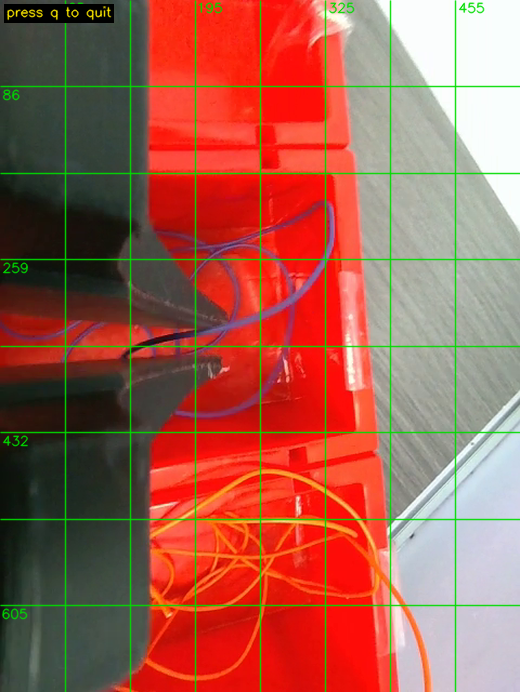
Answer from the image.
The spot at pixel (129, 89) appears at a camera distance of 34 mm.
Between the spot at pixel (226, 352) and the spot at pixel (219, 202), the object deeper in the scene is the spot at pixel (226, 352).
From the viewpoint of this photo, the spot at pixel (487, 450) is 310 mm away.
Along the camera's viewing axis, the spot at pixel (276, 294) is 233 mm out.
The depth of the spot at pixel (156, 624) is 219 mm.
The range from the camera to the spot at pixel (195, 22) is 218 mm.
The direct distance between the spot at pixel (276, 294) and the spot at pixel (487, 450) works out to 205 mm.
